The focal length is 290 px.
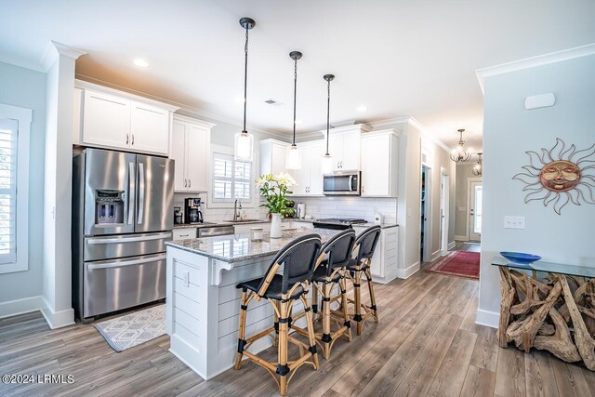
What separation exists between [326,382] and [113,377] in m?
1.57

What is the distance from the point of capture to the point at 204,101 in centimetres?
432

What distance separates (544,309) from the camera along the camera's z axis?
2.51 metres

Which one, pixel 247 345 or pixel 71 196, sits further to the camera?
pixel 71 196

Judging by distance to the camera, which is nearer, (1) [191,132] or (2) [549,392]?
(2) [549,392]

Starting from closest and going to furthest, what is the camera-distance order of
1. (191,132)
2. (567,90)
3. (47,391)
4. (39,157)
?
1. (47,391)
2. (567,90)
3. (39,157)
4. (191,132)

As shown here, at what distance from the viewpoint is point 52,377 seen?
2.13 metres

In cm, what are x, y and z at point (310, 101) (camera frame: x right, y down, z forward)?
(18, -141, 421)

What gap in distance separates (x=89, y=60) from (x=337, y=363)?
152 inches

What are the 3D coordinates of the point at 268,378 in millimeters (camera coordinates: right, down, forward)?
(-217, 1336, 2135)

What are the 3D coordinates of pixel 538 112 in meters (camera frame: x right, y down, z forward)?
(2.40, -0.86, 2.87)

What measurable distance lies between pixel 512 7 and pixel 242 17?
2.01 m

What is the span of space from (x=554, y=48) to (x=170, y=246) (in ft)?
12.8

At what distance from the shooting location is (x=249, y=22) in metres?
2.32

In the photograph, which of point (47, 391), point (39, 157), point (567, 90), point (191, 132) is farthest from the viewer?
point (191, 132)

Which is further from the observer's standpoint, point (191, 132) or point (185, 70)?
point (191, 132)

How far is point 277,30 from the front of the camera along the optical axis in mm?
2451

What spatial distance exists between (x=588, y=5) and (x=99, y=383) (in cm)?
441

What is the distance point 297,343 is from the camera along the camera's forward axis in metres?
2.29

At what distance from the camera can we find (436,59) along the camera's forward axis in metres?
2.89

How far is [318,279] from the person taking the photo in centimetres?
245

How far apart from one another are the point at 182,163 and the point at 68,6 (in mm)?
2292

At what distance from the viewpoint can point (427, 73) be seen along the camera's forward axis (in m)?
3.21
